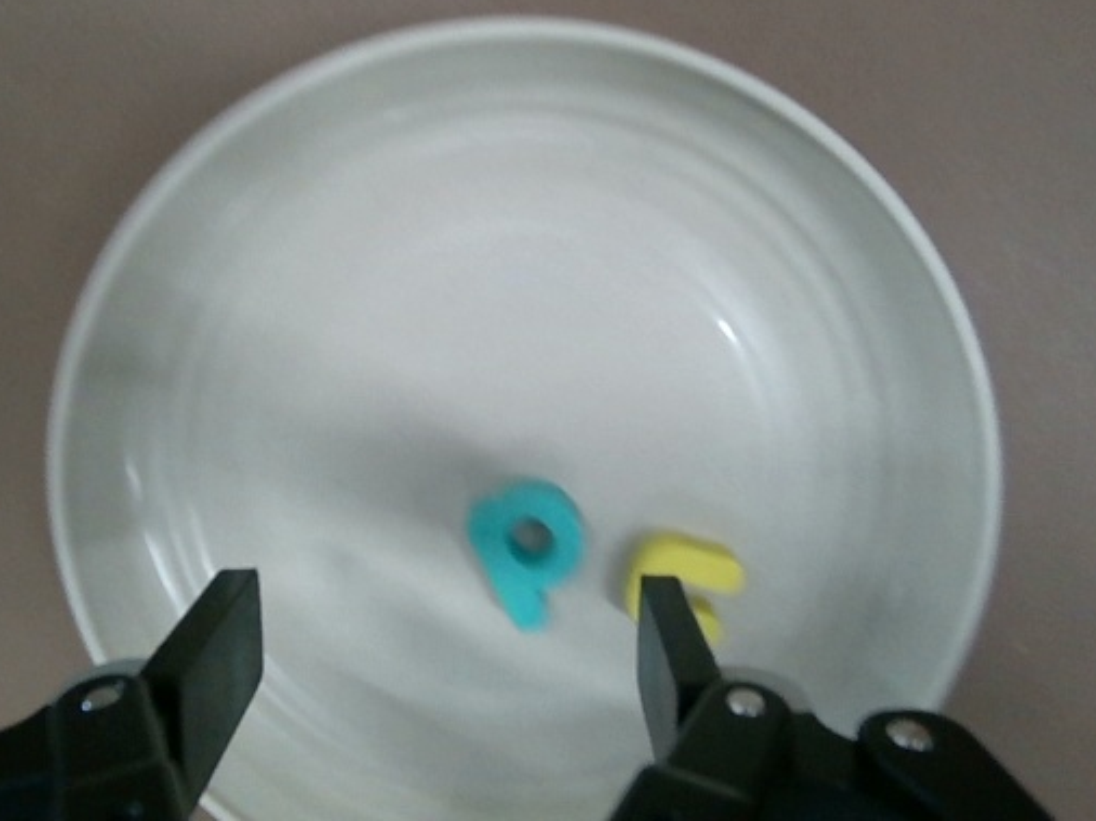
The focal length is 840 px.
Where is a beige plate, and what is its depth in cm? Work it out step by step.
Position in the image: (243, 280)
Edge pixels: (50, 420), (995, 420)
Span in the image = 995 - 50 = 945 px
True span ≈ 19.4 cm
Distance from the camera = focal length * true span / span in the image = 840 * 19.4 / 945 = 17.2 cm
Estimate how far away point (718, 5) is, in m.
0.183
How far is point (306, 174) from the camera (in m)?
0.181
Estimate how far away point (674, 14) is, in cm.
18.4
